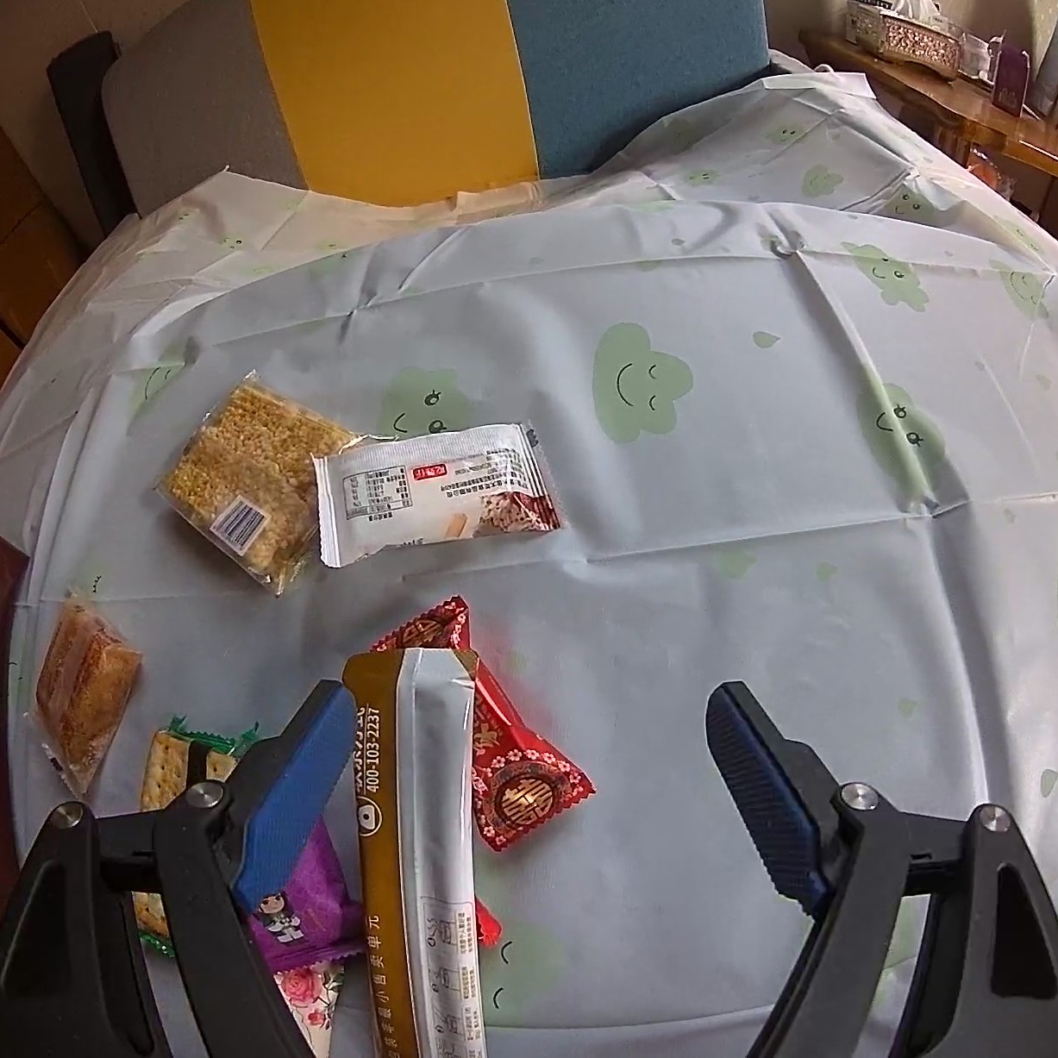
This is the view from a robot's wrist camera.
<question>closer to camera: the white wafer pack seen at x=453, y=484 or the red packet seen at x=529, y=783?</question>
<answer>the red packet</answer>
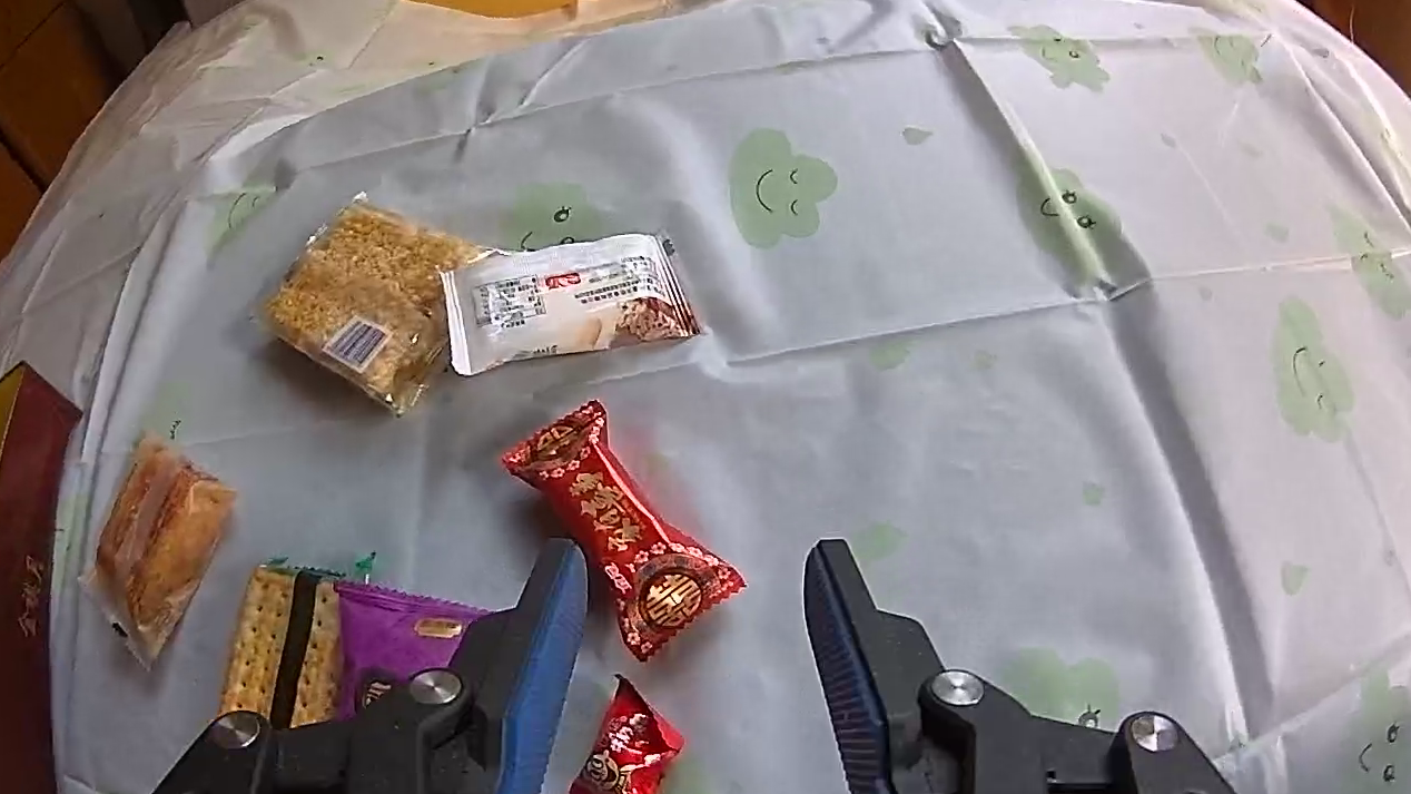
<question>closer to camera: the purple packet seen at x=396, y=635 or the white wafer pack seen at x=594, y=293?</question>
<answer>the purple packet</answer>
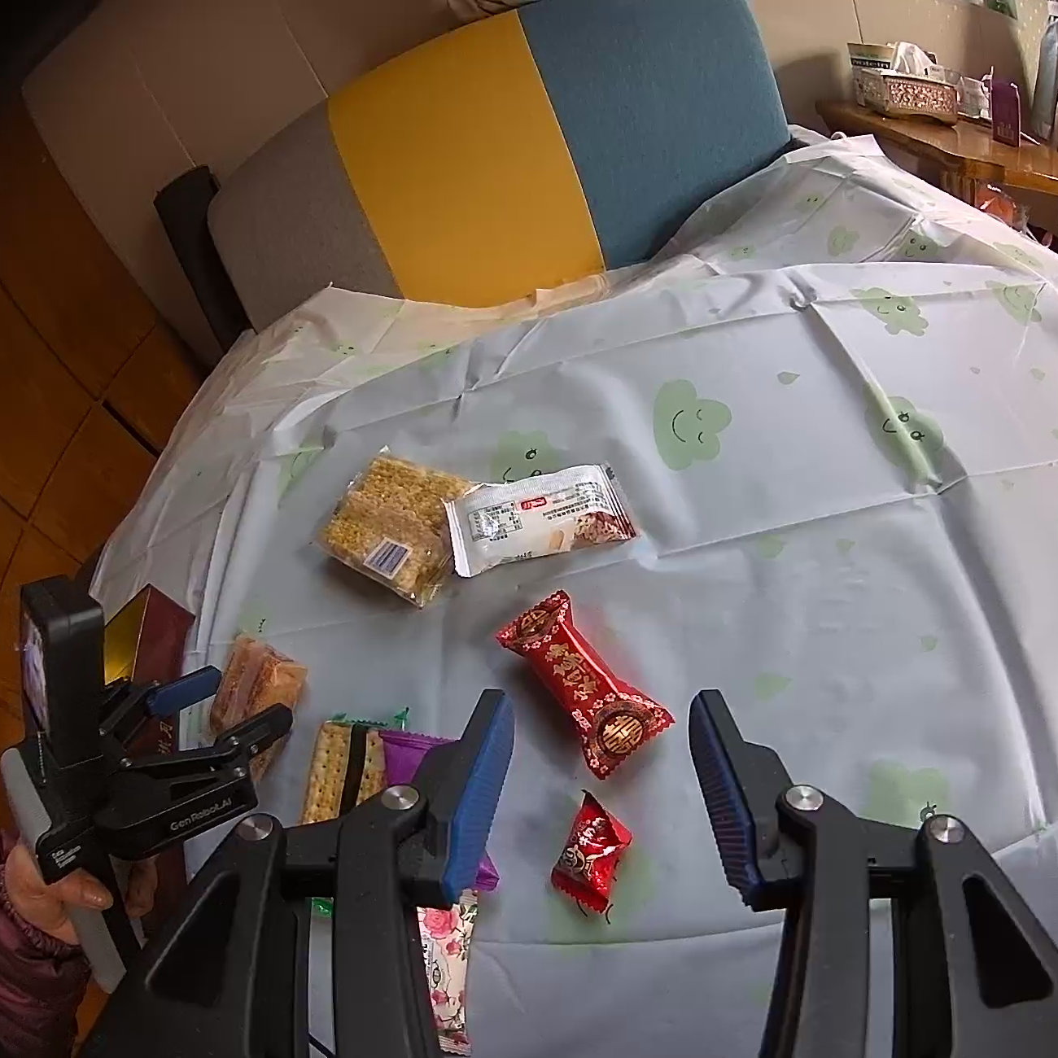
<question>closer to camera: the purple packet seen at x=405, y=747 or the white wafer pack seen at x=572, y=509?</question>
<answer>the purple packet</answer>
